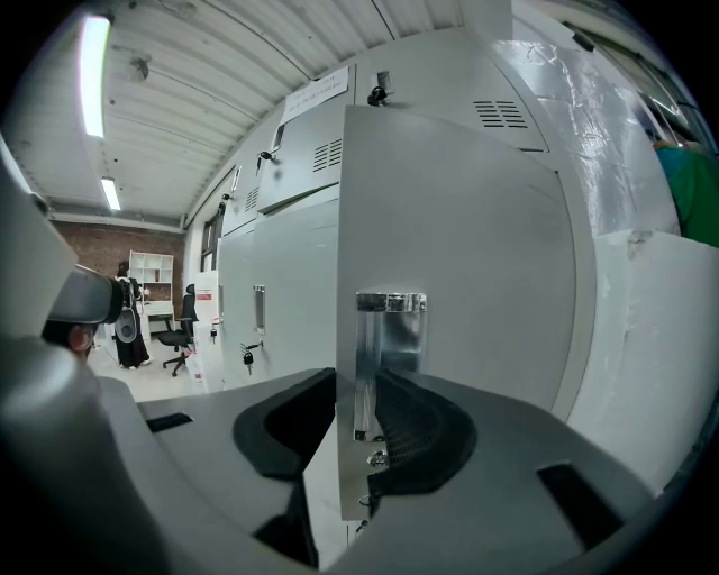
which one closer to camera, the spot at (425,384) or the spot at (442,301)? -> The spot at (425,384)
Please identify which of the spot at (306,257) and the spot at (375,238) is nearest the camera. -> The spot at (375,238)
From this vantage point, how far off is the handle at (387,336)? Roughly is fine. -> 10 cm
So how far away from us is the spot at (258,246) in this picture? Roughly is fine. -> 36 cm
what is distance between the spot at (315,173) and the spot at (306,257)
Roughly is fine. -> 17 cm
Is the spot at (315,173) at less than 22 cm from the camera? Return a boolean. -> False
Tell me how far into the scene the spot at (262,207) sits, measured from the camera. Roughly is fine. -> 35 cm
